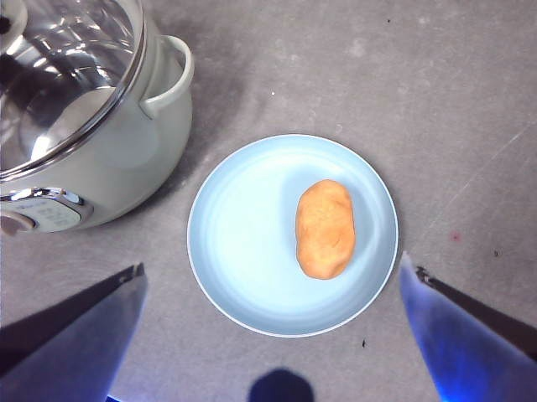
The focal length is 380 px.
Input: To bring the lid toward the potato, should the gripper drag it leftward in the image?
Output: no
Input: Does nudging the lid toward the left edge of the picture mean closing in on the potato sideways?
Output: no
